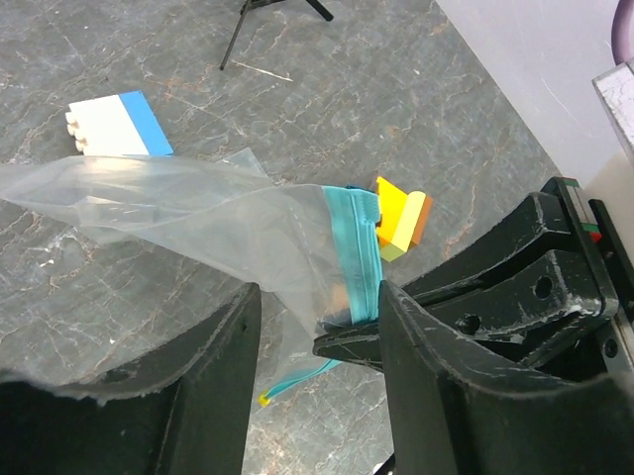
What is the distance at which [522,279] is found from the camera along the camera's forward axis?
0.494 feet

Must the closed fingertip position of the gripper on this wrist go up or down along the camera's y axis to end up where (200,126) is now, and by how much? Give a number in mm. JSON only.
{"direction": "up", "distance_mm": 126}

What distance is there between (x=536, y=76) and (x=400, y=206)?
0.382 metres

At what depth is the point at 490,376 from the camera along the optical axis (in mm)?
70

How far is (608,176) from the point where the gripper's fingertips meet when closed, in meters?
0.118

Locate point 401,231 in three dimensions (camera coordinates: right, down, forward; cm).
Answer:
(8.5, -0.6, 42.9)

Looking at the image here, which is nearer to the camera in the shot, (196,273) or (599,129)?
(196,273)

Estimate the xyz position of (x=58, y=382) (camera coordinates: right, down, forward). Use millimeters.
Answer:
(-178, 100, 295)

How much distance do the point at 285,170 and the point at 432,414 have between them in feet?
1.243

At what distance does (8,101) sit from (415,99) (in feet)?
1.451

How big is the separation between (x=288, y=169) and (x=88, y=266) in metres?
0.204

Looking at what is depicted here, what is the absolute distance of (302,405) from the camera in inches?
14.11

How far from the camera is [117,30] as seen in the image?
41.4 centimetres

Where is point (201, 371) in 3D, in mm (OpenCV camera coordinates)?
(-21, 24, 78)

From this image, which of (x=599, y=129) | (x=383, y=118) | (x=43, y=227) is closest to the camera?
(x=43, y=227)

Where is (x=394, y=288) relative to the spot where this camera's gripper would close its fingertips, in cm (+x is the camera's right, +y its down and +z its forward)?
(2.4, -0.3, -1.5)

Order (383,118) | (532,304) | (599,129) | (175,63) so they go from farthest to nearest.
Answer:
(599,129), (383,118), (175,63), (532,304)

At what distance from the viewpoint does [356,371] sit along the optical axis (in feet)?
1.277

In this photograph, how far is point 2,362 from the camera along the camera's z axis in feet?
0.940

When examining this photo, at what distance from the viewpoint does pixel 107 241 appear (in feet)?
1.118

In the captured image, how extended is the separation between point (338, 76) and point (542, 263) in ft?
1.404

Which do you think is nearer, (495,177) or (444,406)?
(444,406)

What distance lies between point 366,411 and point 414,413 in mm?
314

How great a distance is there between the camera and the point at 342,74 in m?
0.523

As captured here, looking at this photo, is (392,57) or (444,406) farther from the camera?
(392,57)

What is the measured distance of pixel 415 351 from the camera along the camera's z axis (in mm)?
88

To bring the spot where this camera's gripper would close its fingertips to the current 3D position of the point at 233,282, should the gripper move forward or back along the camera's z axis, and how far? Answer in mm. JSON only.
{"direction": "forward", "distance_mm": 223}
